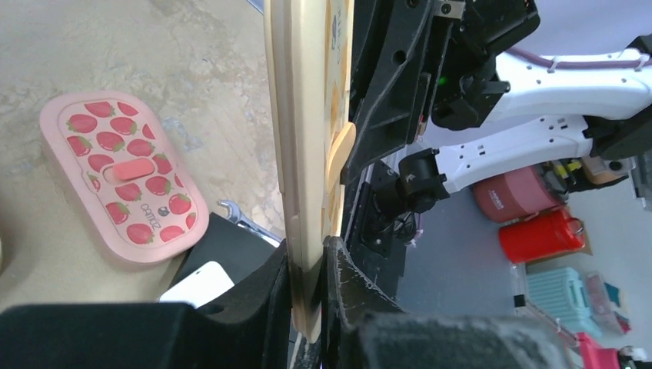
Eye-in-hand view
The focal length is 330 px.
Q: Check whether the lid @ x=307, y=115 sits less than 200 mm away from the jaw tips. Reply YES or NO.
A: YES
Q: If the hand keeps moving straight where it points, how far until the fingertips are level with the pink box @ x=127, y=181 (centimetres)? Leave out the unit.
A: 13.9
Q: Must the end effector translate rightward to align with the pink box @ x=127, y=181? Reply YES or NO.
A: NO
